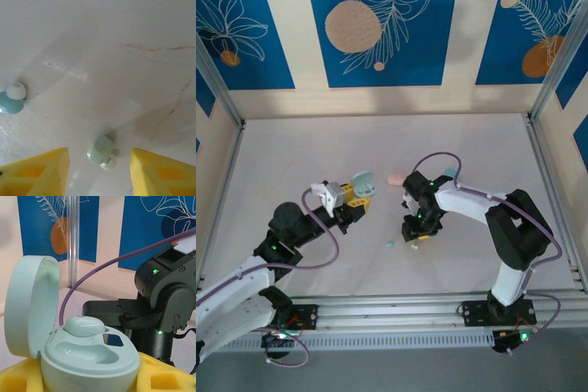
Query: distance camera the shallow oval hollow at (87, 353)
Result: Roughly 7.5 cm.
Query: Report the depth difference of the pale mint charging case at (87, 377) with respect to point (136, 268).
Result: Roughly -72.6 cm.
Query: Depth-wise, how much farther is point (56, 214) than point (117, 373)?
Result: Roughly 72.1 cm.
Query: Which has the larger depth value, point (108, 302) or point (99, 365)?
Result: Point (108, 302).
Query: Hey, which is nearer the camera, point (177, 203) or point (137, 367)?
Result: Point (137, 367).
